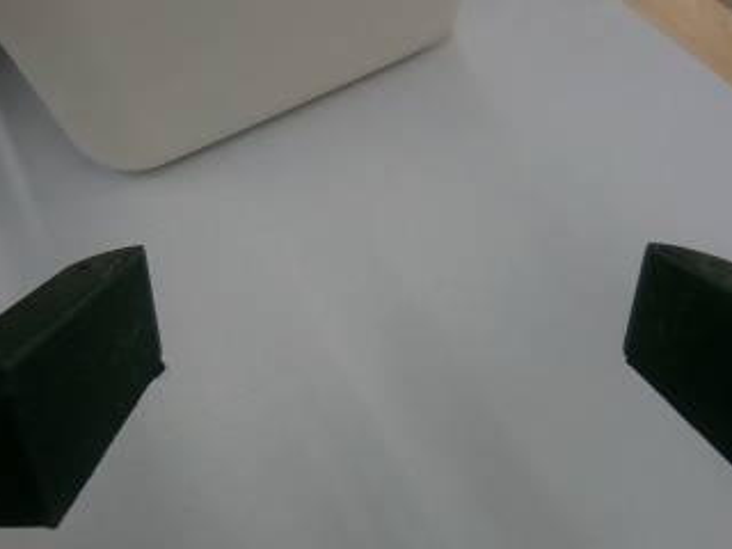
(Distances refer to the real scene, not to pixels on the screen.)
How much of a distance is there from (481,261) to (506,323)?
0.111 ft

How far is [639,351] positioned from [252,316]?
6.85 inches

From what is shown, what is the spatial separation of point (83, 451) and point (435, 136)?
254 mm

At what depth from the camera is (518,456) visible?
0.21 meters

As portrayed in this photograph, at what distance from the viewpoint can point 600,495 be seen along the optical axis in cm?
20.5

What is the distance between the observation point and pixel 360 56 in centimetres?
27.5

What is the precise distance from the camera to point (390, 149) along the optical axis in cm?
28.0

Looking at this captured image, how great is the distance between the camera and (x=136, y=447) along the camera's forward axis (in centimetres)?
20.2

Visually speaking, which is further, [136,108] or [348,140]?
[348,140]

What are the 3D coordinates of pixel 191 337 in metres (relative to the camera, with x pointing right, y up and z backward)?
(-0.080, -0.029, -0.225)

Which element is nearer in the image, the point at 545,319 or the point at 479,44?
the point at 545,319

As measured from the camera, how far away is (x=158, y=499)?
0.638 ft

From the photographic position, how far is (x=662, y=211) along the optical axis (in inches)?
10.72

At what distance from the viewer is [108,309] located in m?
0.07

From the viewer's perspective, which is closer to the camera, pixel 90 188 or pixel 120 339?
pixel 120 339

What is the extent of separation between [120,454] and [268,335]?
7.7 cm

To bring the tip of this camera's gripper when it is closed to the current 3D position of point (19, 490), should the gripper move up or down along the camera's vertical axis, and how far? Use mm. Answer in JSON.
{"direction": "down", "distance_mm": 21}

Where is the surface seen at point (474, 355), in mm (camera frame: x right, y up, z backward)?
(50, -37, -230)

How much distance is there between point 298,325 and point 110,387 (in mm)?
156

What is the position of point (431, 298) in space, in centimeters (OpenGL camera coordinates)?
(3.1, -1.2, -24.1)

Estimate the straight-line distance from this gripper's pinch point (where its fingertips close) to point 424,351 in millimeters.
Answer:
121

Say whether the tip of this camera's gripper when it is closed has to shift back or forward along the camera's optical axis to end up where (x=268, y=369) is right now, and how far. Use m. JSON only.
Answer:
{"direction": "forward", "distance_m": 0.108}

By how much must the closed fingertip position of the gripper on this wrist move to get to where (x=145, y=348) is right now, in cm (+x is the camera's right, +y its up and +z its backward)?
(-4.5, -0.6, 2.8)

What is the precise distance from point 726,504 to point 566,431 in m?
0.07

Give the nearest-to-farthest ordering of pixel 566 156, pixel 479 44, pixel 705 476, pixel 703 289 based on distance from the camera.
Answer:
pixel 703 289 → pixel 705 476 → pixel 566 156 → pixel 479 44

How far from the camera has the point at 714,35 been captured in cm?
36.7

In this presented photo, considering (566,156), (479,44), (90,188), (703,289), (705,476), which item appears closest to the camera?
(703,289)
